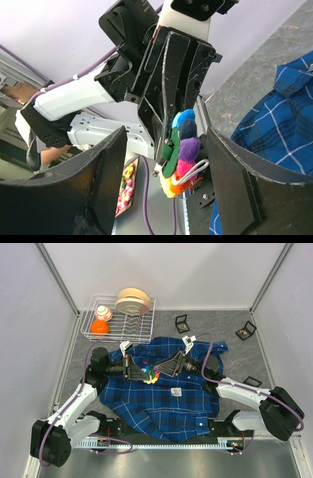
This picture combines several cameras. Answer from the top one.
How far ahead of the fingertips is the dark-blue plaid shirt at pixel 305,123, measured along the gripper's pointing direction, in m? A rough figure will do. 0.12m.
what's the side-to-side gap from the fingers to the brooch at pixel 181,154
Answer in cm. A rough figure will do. 1cm right.
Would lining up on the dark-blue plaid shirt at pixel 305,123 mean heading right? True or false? True.
